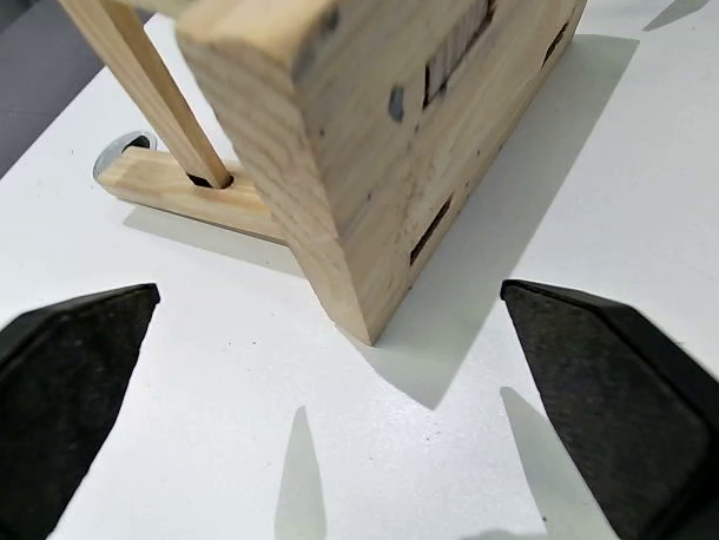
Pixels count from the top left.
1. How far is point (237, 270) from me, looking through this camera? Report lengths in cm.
21.1
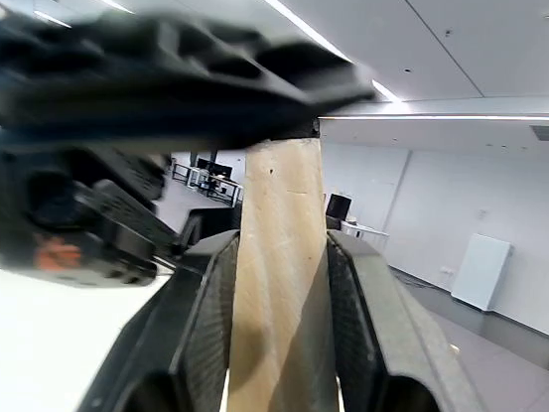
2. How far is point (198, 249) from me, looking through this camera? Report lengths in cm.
8.0
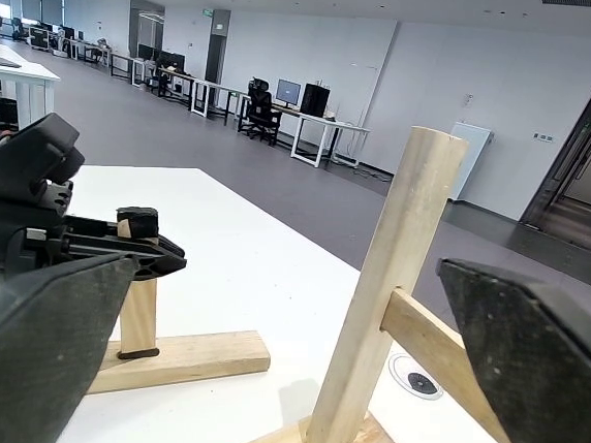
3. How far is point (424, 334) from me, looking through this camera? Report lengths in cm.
16.3
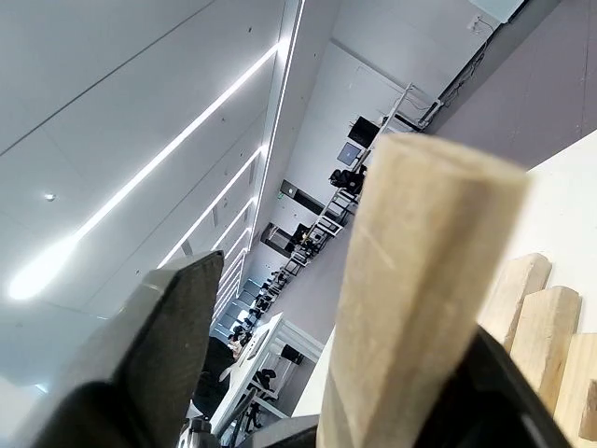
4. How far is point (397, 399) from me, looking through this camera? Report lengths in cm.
6.2
